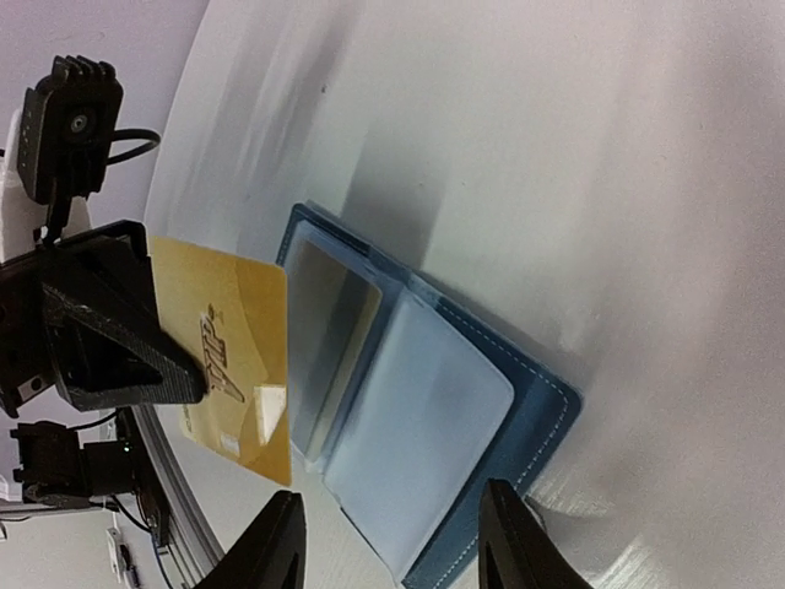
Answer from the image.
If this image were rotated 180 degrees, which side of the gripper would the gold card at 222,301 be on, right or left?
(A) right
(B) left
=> A
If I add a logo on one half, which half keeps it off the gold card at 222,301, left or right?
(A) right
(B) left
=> A
